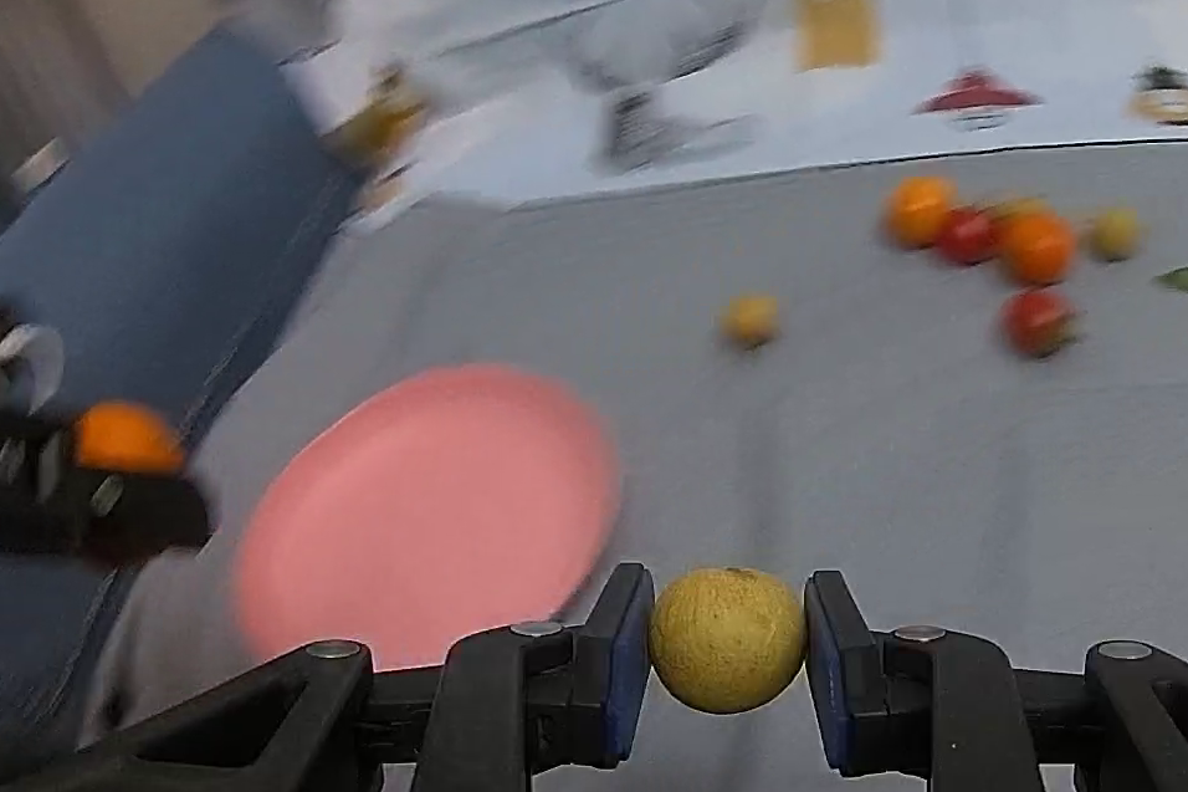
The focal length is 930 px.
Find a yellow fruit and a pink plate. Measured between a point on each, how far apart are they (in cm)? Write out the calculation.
Yellow fruit: at (728, 637), depth: about 12.1 cm
Pink plate: at (460, 507), depth: about 44.4 cm
Difference across the image: about 13.6 cm
Depth difference = 44.4 - 12.1 = 32.3 cm
Total distance = sqrt(difference across the image^2 + depth difference^2) = sqrt(13.6^2 + 32.3^2) = 35.0 cm
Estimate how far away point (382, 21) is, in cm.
69.6
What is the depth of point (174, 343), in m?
0.498
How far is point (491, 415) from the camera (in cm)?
47.7
